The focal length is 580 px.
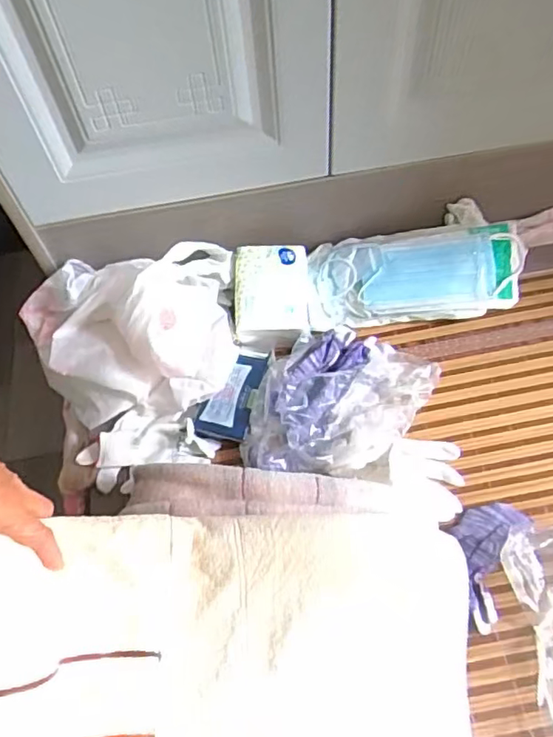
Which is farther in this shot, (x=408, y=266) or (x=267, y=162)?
(x=408, y=266)

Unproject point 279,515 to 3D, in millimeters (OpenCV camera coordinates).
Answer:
(3, 141, 558)

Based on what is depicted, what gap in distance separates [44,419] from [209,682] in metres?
0.88

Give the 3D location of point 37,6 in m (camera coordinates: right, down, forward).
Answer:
(-0.213, -0.323, 0.520)

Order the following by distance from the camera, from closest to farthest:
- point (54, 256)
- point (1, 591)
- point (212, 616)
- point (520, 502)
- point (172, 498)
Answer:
point (1, 591) → point (212, 616) → point (172, 498) → point (520, 502) → point (54, 256)

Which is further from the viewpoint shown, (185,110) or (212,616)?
(185,110)

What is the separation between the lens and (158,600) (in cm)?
51.8

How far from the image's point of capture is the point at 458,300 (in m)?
0.77

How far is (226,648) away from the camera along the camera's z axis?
51.8cm

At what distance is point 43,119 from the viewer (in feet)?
2.02

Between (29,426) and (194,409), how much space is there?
670mm

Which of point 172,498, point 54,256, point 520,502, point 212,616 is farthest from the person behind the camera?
point 54,256

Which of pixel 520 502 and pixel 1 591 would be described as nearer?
pixel 1 591

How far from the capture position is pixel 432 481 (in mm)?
699

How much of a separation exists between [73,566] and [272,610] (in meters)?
0.18

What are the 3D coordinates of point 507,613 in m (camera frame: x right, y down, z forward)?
(0.247, 0.262, 0.623)

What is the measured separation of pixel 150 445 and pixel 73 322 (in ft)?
0.64

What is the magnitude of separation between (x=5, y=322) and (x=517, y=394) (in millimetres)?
1093

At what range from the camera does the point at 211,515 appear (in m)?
0.56

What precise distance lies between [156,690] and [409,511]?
29.0 cm

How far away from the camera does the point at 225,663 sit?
1.683 feet

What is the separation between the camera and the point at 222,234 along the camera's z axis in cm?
78.6

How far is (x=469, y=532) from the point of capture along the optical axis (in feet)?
2.16
